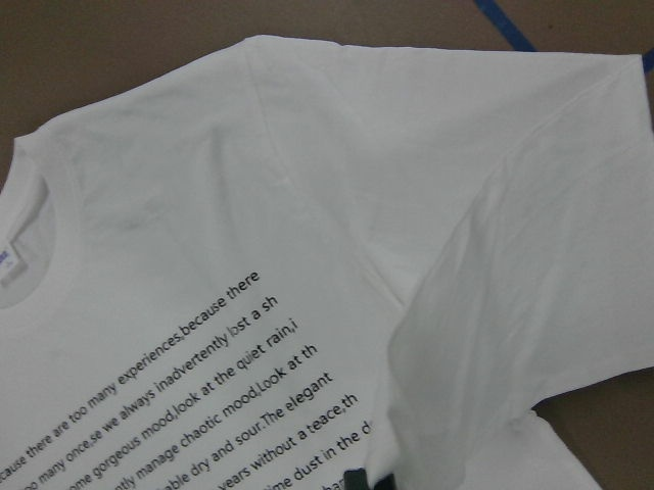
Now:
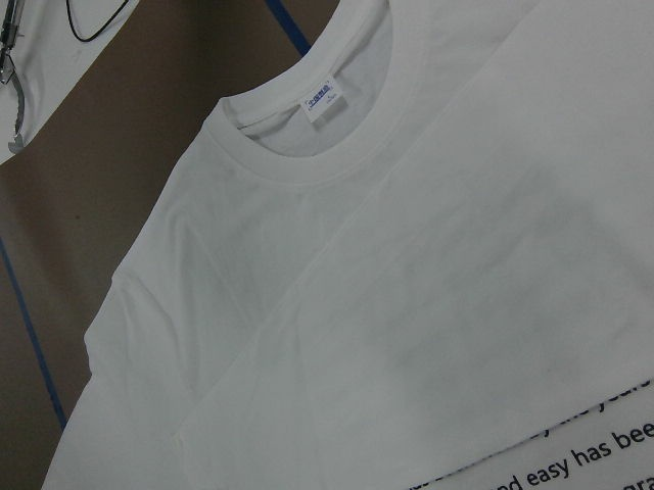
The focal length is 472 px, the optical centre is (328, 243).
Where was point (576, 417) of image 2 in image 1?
out of view
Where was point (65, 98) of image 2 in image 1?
out of view
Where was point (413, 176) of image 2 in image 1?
[87, 333]
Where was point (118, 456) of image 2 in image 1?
out of view
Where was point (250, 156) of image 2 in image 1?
out of view
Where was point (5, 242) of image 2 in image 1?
out of view
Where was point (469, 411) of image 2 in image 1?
out of view
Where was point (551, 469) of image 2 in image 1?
out of view
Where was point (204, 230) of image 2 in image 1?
out of view
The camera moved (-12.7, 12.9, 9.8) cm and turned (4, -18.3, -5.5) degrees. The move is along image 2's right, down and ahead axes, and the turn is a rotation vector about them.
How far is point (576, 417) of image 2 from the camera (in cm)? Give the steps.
In image 1: out of view, so can't triangulate
Depth by eye ≈ 25.8 cm
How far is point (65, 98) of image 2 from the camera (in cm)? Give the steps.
In image 1: out of view, so can't triangulate
Depth by eye ≈ 47.9 cm
